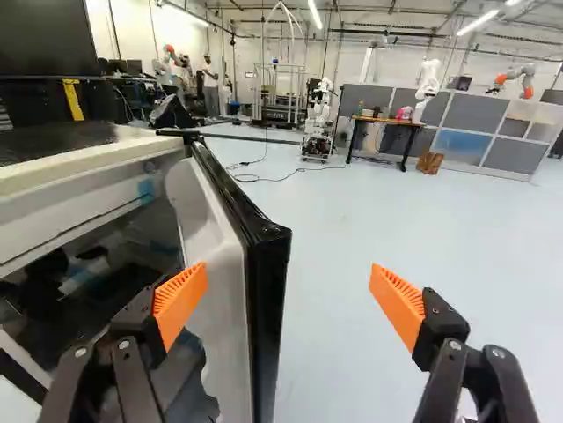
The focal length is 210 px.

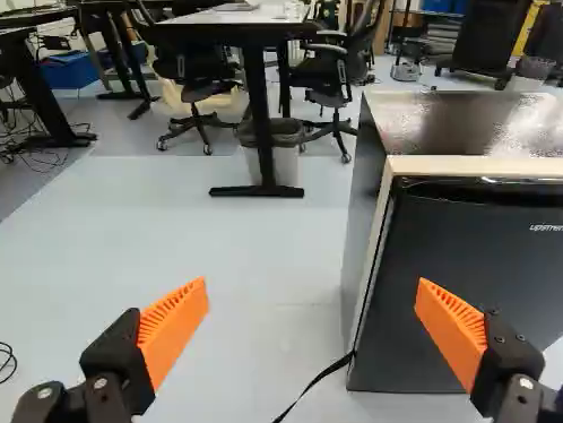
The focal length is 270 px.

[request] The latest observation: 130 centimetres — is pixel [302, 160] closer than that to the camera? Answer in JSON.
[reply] {"answer": false}
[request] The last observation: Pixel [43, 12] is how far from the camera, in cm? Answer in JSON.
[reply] {"answer_cm": 171.2}
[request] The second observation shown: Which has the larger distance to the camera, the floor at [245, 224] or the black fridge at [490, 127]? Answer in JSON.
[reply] {"answer": "floor"}
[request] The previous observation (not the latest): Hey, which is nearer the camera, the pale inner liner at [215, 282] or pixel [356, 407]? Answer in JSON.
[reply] {"answer": "pale inner liner at [215, 282]"}
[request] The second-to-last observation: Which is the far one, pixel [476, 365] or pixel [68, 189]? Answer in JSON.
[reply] {"answer": "pixel [68, 189]"}
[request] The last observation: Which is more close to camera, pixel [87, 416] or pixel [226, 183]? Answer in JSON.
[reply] {"answer": "pixel [87, 416]"}
